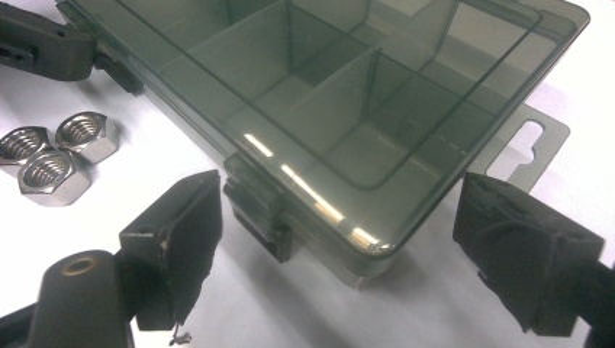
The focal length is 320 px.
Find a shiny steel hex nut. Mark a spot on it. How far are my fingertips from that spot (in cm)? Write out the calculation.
Where the fingertips would meet: pixel (331, 191), depth ≈ 11.2 cm
Shiny steel hex nut: pixel (54, 177), depth ≈ 12.8 cm
Forward = object depth - fingertip depth = 12.8 - 11.2 = 1.6 cm
Right of the fingertips ≈ -11.2 cm
Down from the fingertips ≈ -0.5 cm
Distance = √(forward² + right² + down²) = √(1.6² + (-11.2)² + (-0.5)²) = 11.3 cm
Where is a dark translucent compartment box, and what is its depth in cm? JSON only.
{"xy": [311, 119], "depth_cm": 10.3}
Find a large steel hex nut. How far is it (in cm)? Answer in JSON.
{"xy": [26, 141], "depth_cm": 13.5}
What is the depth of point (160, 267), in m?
0.061
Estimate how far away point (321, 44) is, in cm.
13.7
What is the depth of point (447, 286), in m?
0.112
